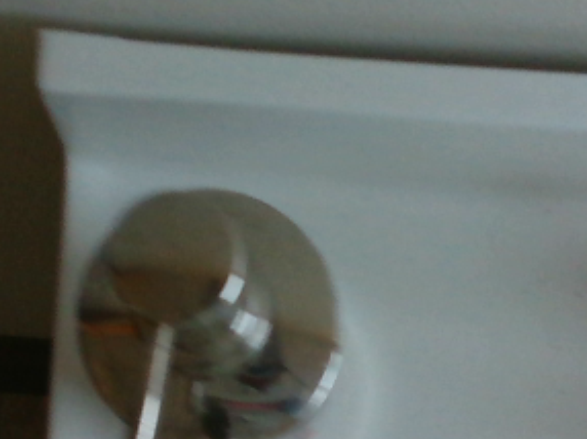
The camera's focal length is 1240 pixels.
camera to the surface at (292, 206) distance pls
(A) 729 mm (B) 1195 mm (C) 1960 mm (D) 445 mm
D
Report the depth value at the surface at (505, 308).
(A) 221 mm (B) 877 mm (C) 440 mm (D) 111 mm
C
Find out if the surface at (300, 85) is farther than 200 mm from the camera
(A) Yes (B) No
A
Distance of the surface at (347, 238) from the lens?
(A) 444 mm (B) 824 mm
A
